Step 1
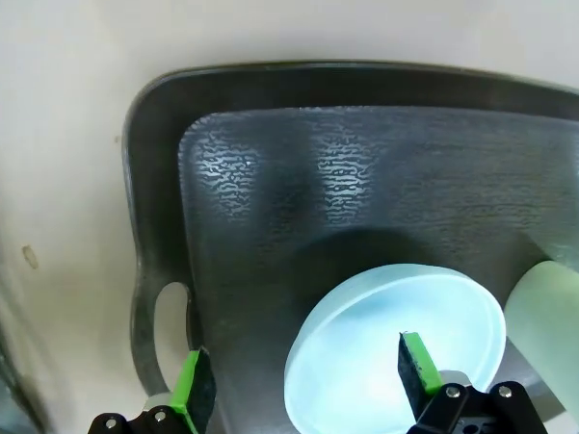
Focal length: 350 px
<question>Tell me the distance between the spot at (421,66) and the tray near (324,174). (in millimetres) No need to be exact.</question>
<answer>71 mm</answer>
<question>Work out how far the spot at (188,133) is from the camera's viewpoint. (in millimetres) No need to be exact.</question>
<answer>149 mm</answer>
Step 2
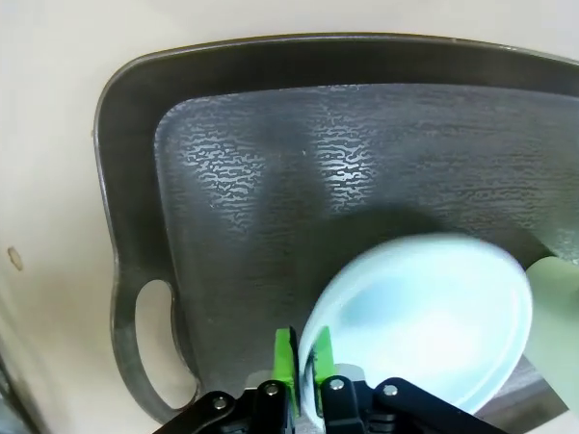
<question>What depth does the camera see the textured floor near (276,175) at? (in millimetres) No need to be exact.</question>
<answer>152 mm</answer>
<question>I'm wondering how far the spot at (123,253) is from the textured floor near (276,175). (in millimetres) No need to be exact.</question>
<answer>79 mm</answer>
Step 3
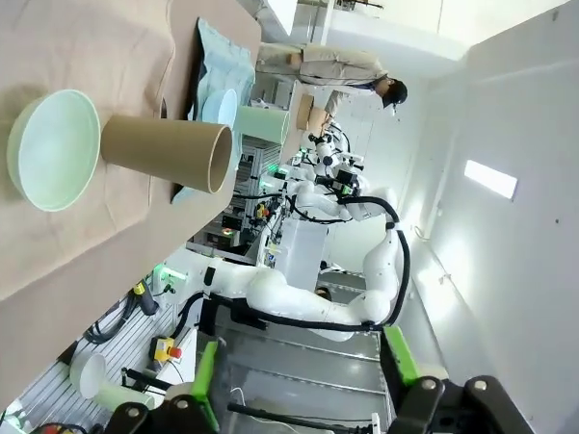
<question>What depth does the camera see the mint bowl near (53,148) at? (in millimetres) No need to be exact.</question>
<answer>289 mm</answer>
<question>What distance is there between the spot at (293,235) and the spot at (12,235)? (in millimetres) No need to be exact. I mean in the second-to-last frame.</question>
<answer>149 mm</answer>
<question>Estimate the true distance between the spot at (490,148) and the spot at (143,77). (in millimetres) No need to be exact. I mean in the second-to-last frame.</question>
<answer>172 mm</answer>
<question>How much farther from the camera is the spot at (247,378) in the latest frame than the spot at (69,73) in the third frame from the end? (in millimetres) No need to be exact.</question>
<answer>3265 mm</answer>
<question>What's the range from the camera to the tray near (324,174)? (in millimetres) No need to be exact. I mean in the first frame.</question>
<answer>163 mm</answer>
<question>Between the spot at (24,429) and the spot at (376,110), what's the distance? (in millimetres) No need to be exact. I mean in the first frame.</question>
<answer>339 mm</answer>
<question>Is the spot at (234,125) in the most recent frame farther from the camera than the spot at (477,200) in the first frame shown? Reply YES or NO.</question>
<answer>YES</answer>
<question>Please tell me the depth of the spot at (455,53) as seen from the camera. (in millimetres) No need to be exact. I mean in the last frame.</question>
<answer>3513 mm</answer>
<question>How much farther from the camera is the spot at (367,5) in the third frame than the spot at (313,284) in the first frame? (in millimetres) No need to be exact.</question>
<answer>3431 mm</answer>
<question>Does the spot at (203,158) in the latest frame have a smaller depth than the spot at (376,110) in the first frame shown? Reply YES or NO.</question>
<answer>NO</answer>
